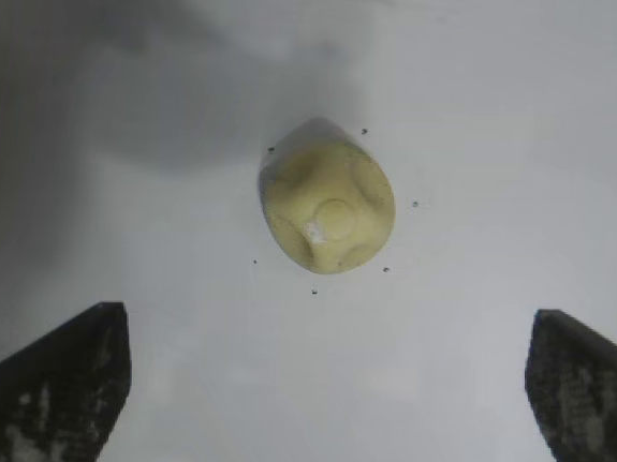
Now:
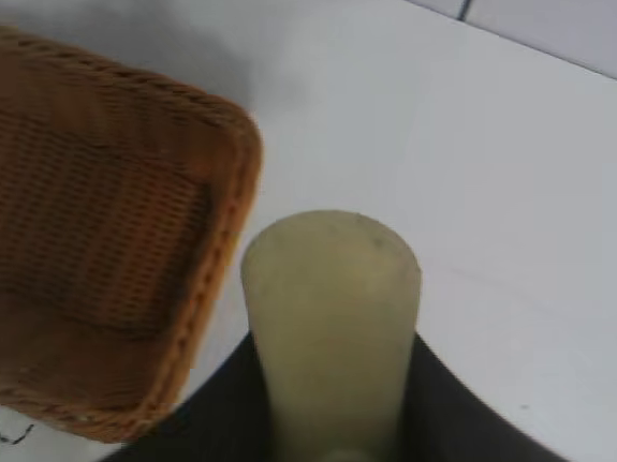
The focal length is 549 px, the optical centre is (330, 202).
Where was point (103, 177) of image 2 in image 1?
out of view
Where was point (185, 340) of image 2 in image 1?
out of view
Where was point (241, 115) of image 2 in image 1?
out of view
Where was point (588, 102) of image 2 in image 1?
out of view
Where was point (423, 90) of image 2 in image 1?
out of view
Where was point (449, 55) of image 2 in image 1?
out of view
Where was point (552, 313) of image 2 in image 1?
[348, 3]
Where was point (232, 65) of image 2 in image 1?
out of view
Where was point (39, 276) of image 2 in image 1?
out of view
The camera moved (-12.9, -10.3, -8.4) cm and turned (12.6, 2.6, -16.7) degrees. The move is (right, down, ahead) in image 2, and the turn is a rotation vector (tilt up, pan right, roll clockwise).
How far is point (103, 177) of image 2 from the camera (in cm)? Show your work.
In image 1: out of view, so can't triangulate
Depth ≈ 36.2 cm
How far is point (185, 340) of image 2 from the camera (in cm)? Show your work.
In image 1: out of view, so can't triangulate
Depth ≈ 28.7 cm
